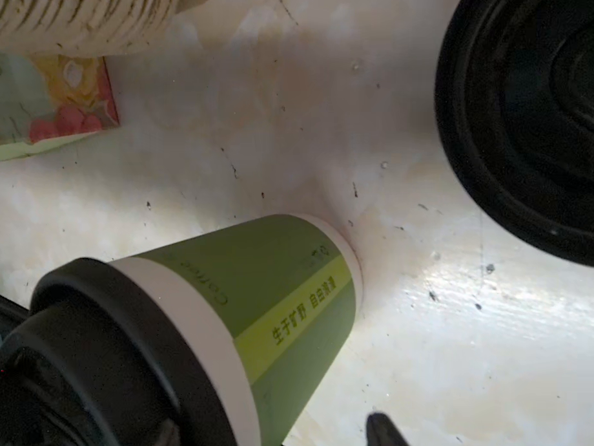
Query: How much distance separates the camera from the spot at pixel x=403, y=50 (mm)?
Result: 169 mm
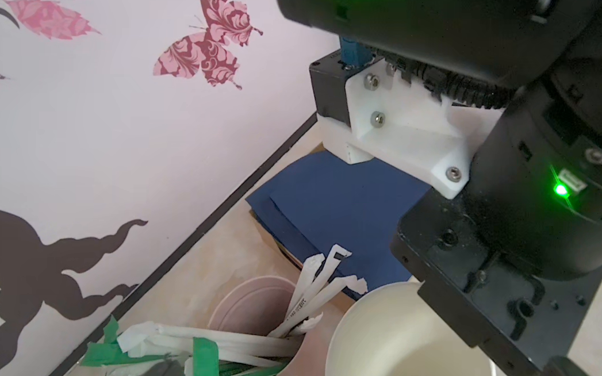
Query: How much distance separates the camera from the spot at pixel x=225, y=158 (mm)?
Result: 669 mm
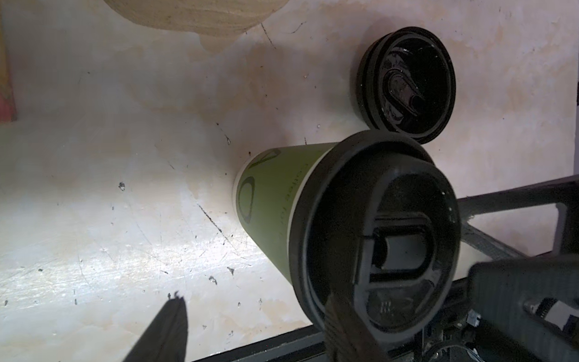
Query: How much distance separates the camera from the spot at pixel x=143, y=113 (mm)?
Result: 184 mm
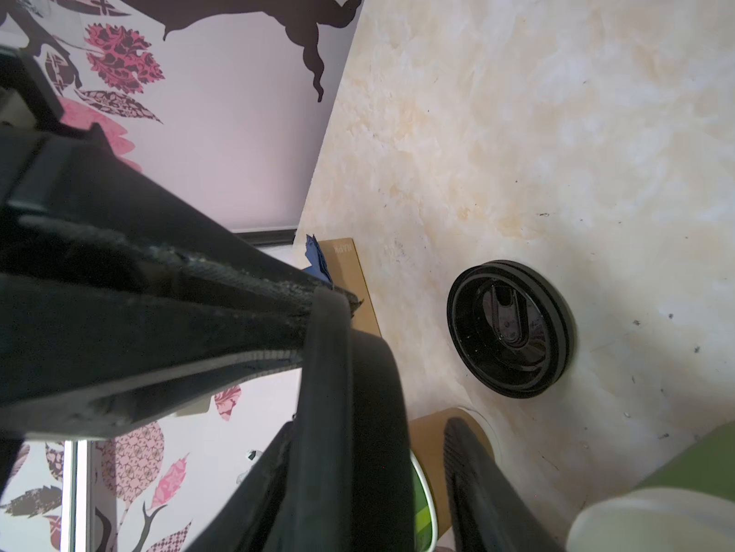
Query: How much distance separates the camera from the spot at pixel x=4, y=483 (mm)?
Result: 78 mm
